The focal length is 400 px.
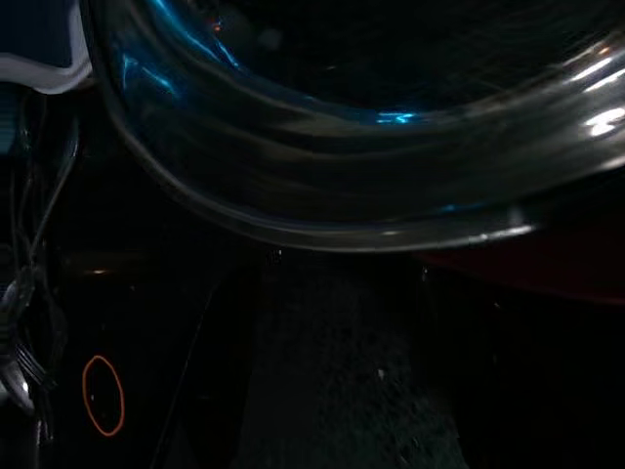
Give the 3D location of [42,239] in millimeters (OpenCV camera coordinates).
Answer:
(-223, 7, 326)

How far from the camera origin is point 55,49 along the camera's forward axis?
0.771ft

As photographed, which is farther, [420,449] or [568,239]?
[420,449]

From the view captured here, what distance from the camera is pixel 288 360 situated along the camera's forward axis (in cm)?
16.8

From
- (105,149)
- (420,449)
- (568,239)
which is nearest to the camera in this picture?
(568,239)

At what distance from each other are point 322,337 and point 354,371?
0.059 ft

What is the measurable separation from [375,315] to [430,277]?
6.3 centimetres

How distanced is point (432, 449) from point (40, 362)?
0.33 metres

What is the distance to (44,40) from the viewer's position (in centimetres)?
23.0

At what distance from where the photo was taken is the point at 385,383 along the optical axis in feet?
0.47

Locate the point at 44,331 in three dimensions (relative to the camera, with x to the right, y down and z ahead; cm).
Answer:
(-22.3, 8.3, 32.7)

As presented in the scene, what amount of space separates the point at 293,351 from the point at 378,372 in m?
0.04

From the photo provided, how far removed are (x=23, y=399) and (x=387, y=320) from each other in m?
0.36

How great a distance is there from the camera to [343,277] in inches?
6.11

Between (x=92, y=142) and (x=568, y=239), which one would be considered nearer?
(x=568, y=239)

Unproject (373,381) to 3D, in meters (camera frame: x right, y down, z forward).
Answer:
(0.022, 0.056, 0.147)

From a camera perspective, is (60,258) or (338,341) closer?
(338,341)

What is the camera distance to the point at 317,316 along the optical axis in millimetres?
161

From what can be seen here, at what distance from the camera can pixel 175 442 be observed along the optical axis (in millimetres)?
62

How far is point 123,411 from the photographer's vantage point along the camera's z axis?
0.851ft

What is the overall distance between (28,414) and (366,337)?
0.34 metres

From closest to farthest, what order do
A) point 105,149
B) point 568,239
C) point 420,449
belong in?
point 568,239
point 420,449
point 105,149

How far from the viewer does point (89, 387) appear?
28.7cm
